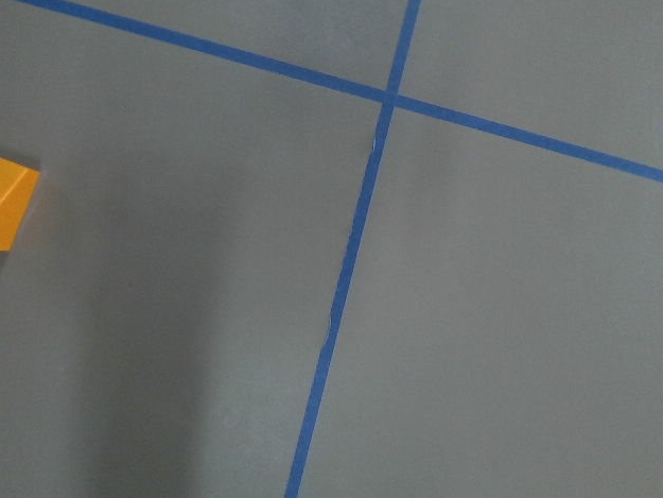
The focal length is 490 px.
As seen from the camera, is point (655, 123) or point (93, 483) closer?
point (93, 483)

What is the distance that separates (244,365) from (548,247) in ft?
0.874

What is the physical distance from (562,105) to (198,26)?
30.1 centimetres

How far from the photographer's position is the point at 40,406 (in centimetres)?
36.5

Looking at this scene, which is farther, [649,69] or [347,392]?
[649,69]

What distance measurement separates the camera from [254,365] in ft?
1.255

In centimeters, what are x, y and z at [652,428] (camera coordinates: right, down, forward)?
(27.6, 15.4, 42.0)

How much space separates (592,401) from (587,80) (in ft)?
0.889

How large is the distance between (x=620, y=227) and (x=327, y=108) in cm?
26.6

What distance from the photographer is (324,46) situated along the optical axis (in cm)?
38.7

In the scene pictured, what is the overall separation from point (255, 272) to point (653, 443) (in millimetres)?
371

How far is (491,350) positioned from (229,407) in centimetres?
21.5

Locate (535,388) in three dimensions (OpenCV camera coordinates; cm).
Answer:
(16.9, 11.6, 40.8)

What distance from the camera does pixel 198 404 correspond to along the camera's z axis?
378 millimetres

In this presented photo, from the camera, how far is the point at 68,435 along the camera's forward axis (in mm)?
368

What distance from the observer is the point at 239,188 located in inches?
14.99

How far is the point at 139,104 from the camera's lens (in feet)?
1.222

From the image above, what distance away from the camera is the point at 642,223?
16.44 inches

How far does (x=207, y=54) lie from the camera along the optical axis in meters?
0.378

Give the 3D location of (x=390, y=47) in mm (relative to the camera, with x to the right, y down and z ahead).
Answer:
(48, -162, 393)

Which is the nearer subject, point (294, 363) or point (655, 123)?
point (294, 363)
